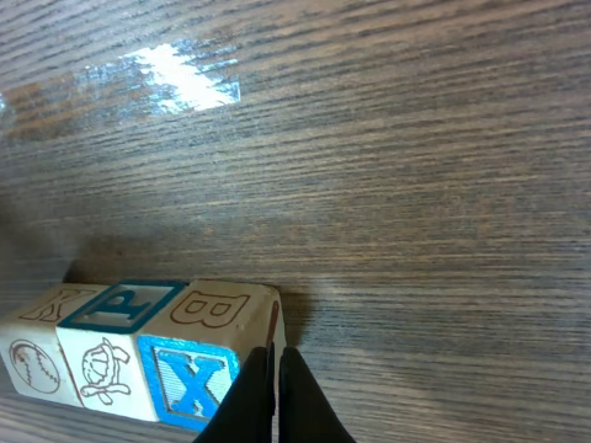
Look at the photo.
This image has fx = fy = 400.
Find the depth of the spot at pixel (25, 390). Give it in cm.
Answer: approximately 12.4 centimetres
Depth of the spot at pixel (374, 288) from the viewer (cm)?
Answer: approximately 10.8 centimetres
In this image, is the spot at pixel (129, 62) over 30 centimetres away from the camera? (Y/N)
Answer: N
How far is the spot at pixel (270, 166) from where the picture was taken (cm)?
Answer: approximately 10.5 centimetres
